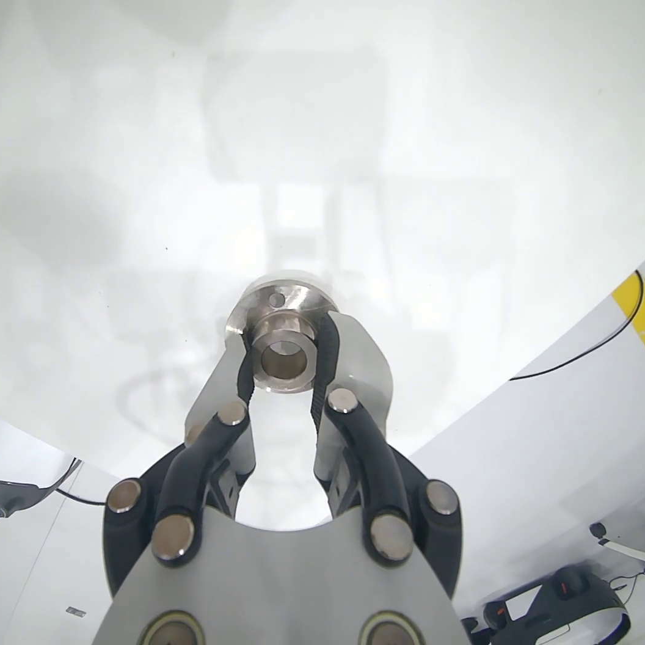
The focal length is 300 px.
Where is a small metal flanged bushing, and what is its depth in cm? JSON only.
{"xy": [278, 314], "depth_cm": 13.1}
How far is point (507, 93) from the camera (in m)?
0.102
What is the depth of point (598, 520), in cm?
116.2
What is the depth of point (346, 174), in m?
0.117
